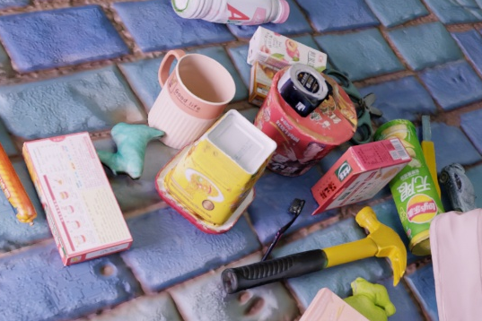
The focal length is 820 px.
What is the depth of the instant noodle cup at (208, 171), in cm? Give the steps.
Edge pixels: (255, 126), (182, 215)
Real size: about 14.6 cm
Size in the image = sqrt((255 - 182)^2 + (215 - 126)^2) = 115 px
Depth = focal length * real size / size in the image = 820 * 14.6 / 115 = 104.1 cm
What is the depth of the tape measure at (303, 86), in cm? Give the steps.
Edge pixels: (285, 69), (320, 104)
Real size: about 6.7 cm
Size in the image = sqrt((320 - 285)^2 + (104 - 69)^2) = 49 px
Depth = focal length * real size / size in the image = 820 * 6.7 / 49 = 112.1 cm
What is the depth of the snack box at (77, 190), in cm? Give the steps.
Edge pixels: (54, 136), (99, 257)
Real size: about 15.0 cm
Size in the image = sqrt((99 - 54)^2 + (257 - 136)^2) = 129 px
Depth = focal length * real size / size in the image = 820 * 15.0 / 129 = 95.3 cm
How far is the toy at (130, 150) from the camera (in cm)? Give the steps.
Edge pixels: (143, 124), (115, 174)
Real size: about 7.3 cm
Size in the image = sqrt((143 - 115)^2 + (174 - 124)^2) = 57 px
Depth = focal length * real size / size in the image = 820 * 7.3 / 57 = 105.0 cm
